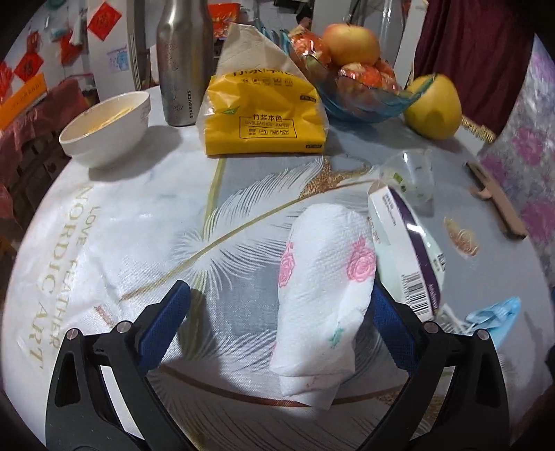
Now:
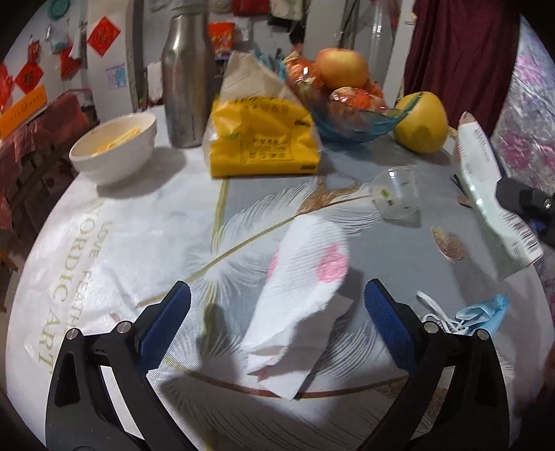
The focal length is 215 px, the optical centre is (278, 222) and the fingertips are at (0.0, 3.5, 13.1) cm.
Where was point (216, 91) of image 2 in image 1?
[214, 66]
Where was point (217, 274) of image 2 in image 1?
[207, 264]
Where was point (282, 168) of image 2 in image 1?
[285, 146]
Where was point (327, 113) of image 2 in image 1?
[335, 90]
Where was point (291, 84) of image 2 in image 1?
[296, 58]
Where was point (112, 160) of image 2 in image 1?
[103, 141]
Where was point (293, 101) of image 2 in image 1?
[297, 75]
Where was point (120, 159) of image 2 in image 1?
[112, 139]
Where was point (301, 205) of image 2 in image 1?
[304, 187]
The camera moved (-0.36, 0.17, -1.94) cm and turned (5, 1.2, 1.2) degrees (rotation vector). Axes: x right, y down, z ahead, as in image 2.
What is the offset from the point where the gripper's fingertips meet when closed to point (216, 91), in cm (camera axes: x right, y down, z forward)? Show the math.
Same point in image 1: (214, 66)
Lens distortion: too large to triangulate
Depth by eye: about 23.0 cm
Right of the camera: about -7.9 cm
Down from the camera: about -16.8 cm
From the fingertips = (right, down, depth) - fingertips = (-7.9, -16.8, 23.0) - (0.0, 3.5, 13.1) = (-7.9, -20.3, 9.9) cm
Between the fingers? no
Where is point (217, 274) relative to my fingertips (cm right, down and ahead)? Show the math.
Same point in image 1: (207, 264)
Lens distortion: small
Corrected for the turn = (207, 264) rotated by (-5, -1.2, -1.2) degrees = (201, 286)
Shift in x = 201 - 217 = -16 px
Pixels from centre = 201 - 278 = -77 px
Depth = (focal length * move right - pixels from centre * move ahead) / shift = (215 * (-0.36) - (-77) * (-1.94)) / (-16) = (-77.4 - 149.38) / (-16) = -226.78 / (-16) = 14.2 cm
Right of the camera: about -4.2 cm
Down from the camera: about 3.6 cm
From the fingertips = (right, down, depth) - fingertips = (-4.2, 3.6, 14.2) - (0.0, 3.5, 13.1) = (-4.2, 0.1, 1.1) cm
Between the fingers? maybe
